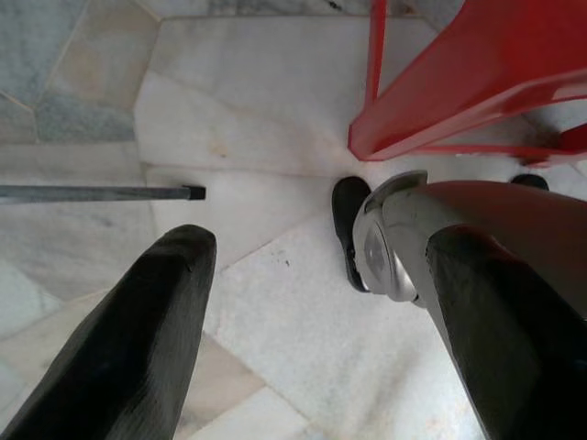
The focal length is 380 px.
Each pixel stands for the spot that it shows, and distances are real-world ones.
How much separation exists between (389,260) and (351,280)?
0.291m

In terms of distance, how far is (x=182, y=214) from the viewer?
63.1cm

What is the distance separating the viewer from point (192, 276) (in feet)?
0.256

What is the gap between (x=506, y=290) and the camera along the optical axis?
6.9 centimetres

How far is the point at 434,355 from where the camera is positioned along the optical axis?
657mm

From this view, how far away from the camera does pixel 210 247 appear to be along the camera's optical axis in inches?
3.90

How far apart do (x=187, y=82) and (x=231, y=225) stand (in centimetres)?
24.1

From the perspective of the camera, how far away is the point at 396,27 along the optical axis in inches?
22.29

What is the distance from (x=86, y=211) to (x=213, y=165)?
0.234 m

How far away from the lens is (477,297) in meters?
0.076

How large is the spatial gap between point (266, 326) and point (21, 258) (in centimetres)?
44.6

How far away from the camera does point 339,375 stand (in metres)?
0.666

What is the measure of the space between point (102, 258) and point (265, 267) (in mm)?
285

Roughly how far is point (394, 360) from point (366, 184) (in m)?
0.317

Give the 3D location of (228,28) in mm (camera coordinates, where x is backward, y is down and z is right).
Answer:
(-583, -296, -109)

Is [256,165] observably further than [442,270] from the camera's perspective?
Yes

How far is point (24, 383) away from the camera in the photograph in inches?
27.28

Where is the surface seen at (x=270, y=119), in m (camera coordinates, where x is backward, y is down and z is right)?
(-0.604, -0.159, -0.046)

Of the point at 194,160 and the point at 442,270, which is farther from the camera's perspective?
the point at 194,160

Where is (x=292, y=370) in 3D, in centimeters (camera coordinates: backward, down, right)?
(-66.7, 27.4, -1.1)
